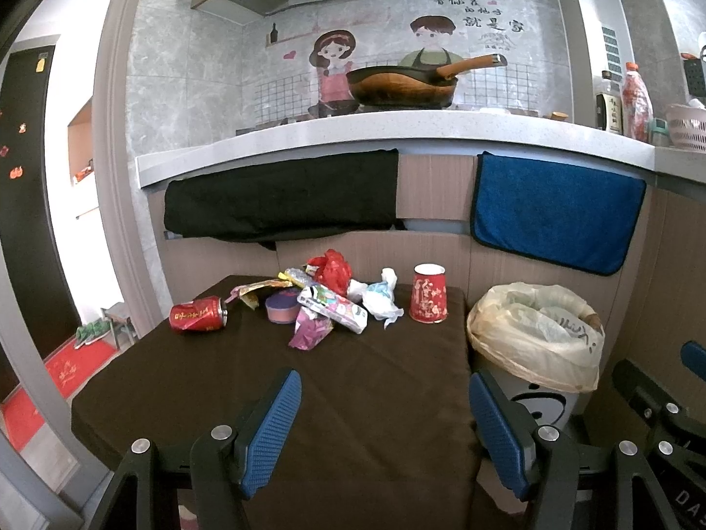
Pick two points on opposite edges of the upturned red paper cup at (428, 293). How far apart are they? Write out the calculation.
Actual size ≈ 5.7 cm
Edges: (411, 293), (446, 293)
Apparent size = 446 - 411 = 35 px
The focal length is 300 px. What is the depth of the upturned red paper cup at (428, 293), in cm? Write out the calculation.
Depth = focal length * actual size / apparent size = 300 * 5.7 / 35 = 48.9 cm
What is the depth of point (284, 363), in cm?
39.8
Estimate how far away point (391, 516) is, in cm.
20.4
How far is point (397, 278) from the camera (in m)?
0.64
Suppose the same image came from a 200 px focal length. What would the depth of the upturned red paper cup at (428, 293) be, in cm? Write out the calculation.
Depth = focal length * actual size / apparent size = 200 * 5.7 / 35 = 32.6 cm
